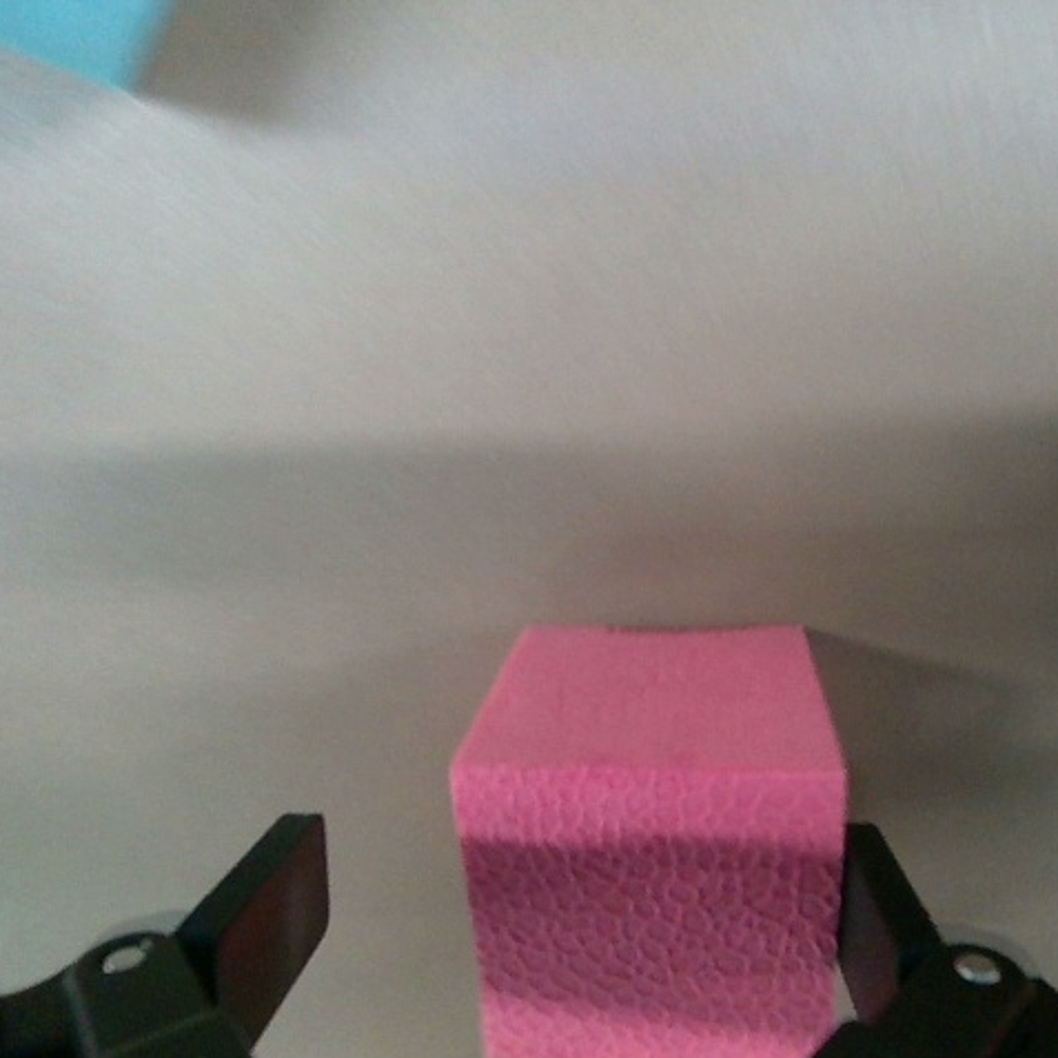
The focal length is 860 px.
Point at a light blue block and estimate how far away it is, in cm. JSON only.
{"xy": [98, 38], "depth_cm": 15.3}
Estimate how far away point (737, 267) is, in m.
0.162
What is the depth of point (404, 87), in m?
0.157
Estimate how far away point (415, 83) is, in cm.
15.7
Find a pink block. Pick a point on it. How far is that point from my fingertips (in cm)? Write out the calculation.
Where the fingertips would meet: pixel (580, 866), depth: about 16.4 cm
Pink block: pixel (650, 777), depth: about 12.9 cm
Ahead = object depth - fingertip depth = 12.9 - 16.4 = -3.5 cm
Right of the fingertips: about 1.3 cm
Down from the fingertips: about -2.7 cm
Straight-line distance = sqrt(ahead^2 + right^2 + down^2) = sqrt((-3.5)^2 + 1.3^2 + (-2.7)^2) = 4.6 cm
